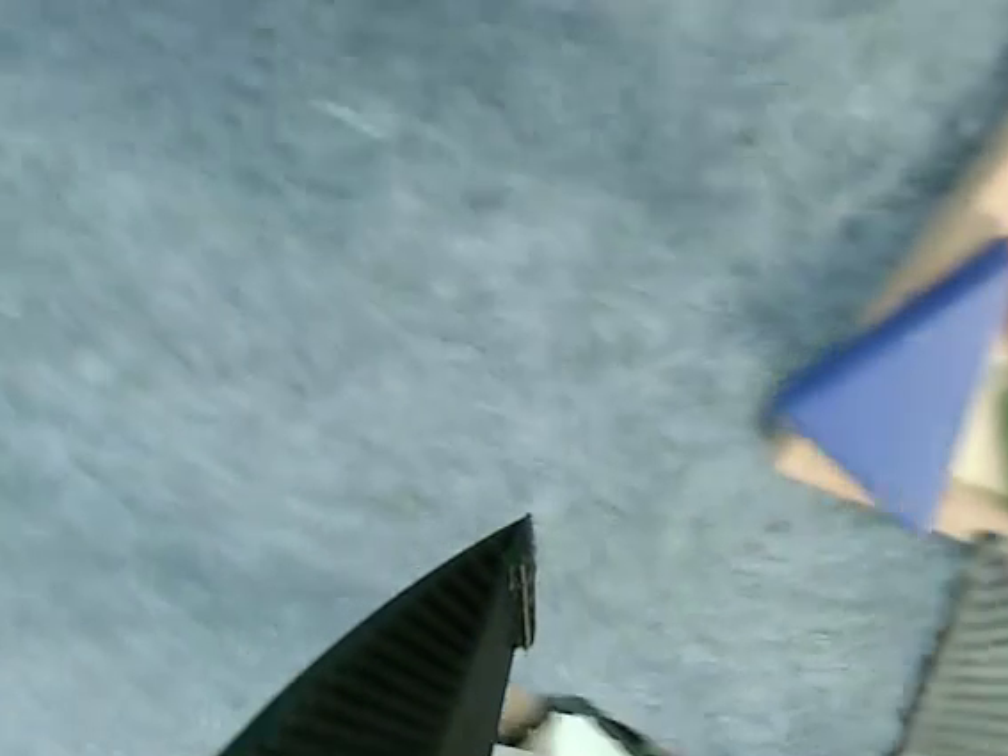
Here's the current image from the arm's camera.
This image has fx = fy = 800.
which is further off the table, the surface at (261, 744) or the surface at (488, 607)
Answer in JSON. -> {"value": "surface at (261, 744)"}
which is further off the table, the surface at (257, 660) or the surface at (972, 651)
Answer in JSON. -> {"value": "surface at (972, 651)"}
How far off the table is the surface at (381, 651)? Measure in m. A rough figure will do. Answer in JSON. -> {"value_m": 0.08}
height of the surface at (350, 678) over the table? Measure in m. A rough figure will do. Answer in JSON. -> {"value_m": 0.09}
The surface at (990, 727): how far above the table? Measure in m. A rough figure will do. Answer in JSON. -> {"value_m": 0.09}
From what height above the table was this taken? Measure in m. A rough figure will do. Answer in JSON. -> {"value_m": 0.14}
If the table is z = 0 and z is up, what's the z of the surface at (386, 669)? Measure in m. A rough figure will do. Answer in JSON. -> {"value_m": 0.08}
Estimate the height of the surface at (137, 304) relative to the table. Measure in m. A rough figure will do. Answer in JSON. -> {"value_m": 0.00}
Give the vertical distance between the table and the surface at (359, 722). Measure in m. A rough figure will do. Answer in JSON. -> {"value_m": 0.09}
